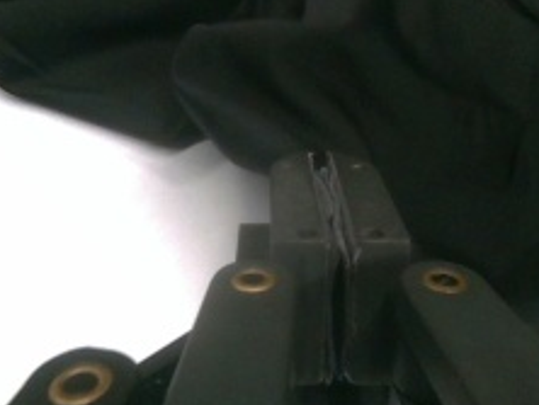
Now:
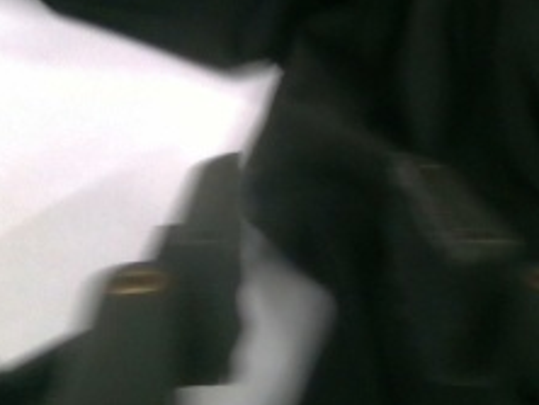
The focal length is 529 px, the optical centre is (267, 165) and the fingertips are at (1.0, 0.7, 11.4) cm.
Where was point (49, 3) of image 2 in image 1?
[8, 87]
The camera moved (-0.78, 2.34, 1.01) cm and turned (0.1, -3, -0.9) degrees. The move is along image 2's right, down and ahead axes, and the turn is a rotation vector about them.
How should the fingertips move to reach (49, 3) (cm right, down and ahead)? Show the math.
In image 1: (8, 87)
Lens distortion: small
With the camera's turn undone = (8, 87) rotated by (-0.1, 3, 0.9) degrees = (43, 86)
Disparity in y = 86 - 3 = 83 px
Pixels from centre = 86 - 165 = -79 px
Depth = (focal length × move down - pixels from centre × move ahead) / disparity = (529 × 2.34 - (-79) × 1.01) / 83 = (1237.86 - (-79.79)) / 83 = 1317.65 / 83 = 15.9 cm
Right of the camera = (x - centre x) × depth / focal length = (49 - 267) × 15.9 / 529 = -6.6 cm
Down from the camera = (y - centre y) × depth / focal length = (3 - 165) × 15.9 / 529 = -4.9 cm
Offset = (right, down, depth) - fingertips = (-6.6, -4.9, 15.9) - (1.0, 0.7, 11.4) = (-7.6, -5.6, 4.5) cm
If I closed now, would that point be between the fingertips? no
